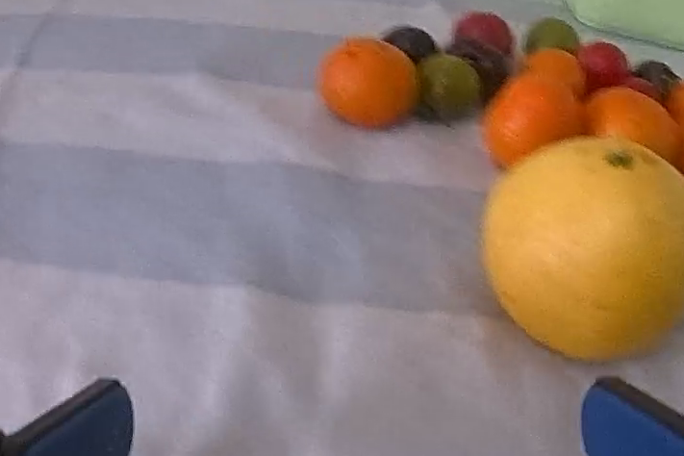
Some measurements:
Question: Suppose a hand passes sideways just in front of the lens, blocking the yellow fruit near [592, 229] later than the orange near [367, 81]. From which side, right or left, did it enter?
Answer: left

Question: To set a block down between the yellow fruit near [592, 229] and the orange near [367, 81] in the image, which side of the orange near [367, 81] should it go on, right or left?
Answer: right

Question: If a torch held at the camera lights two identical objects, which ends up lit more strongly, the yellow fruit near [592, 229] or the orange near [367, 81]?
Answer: the yellow fruit

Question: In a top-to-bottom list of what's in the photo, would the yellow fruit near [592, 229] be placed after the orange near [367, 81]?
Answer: yes

